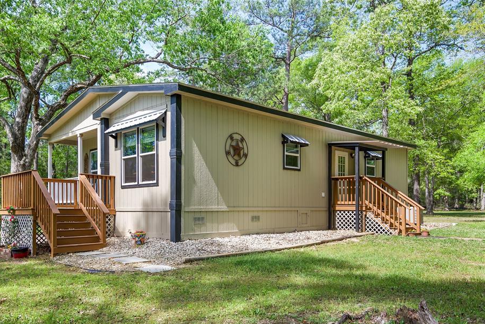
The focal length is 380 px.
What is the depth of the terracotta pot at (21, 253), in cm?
726.2
